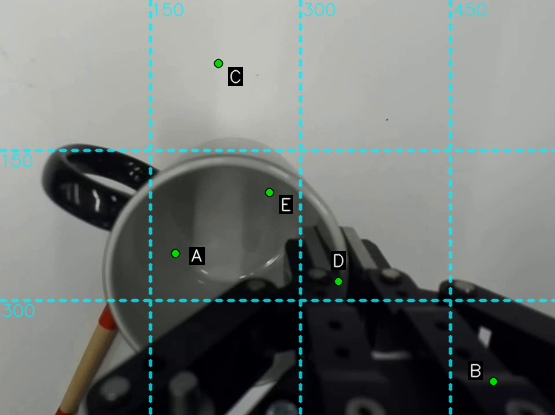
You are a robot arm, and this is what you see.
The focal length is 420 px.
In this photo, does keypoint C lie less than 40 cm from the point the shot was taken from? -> yes
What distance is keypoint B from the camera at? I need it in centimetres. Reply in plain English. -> 8.2 cm, roughly.
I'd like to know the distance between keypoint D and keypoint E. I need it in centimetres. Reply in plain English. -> 10.4 cm
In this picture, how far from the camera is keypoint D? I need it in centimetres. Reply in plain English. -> The camera is 13.1 cm from keypoint D.
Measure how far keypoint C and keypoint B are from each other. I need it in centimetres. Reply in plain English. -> It's about 26.8 cm.
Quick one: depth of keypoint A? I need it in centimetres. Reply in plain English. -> 21.3 cm.
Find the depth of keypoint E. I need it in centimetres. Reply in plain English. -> Estimated at 22.7 cm.
